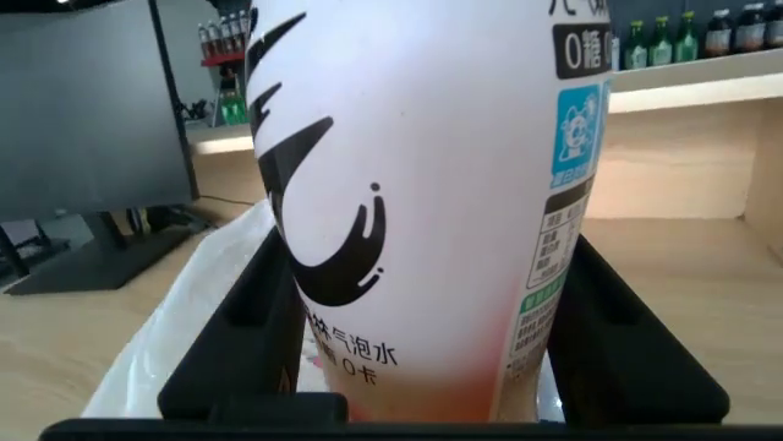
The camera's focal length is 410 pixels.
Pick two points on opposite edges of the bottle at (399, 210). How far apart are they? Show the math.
Physical size ≈ 5.7 cm
Endpoints: (274, 210), (584, 210)
Size in pixels = 584 − 274 = 310 px
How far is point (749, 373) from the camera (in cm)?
28.3
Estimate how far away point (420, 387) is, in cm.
8.0
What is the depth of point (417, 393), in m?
0.081
